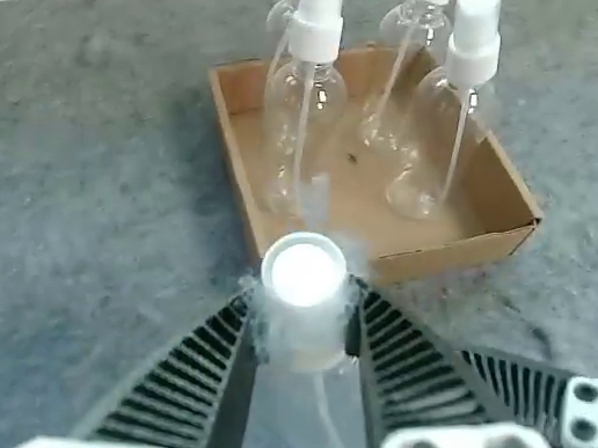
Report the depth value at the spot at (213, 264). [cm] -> 28.4
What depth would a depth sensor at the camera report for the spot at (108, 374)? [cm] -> 25.0
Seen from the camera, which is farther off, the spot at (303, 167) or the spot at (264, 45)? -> spot at (264, 45)
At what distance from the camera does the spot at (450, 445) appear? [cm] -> 7.6
